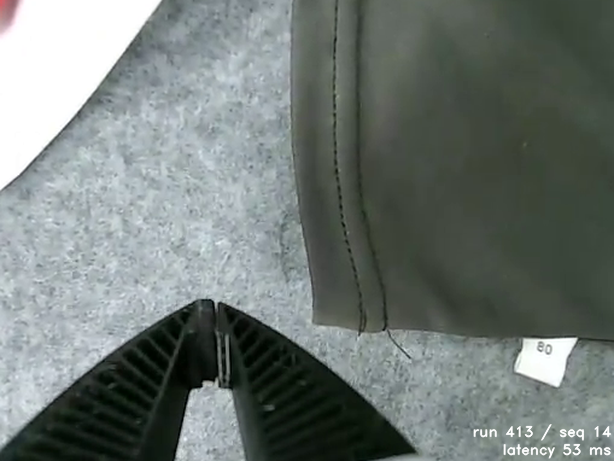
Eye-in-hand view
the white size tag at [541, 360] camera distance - 16.9 cm
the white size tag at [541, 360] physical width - 1.4 cm
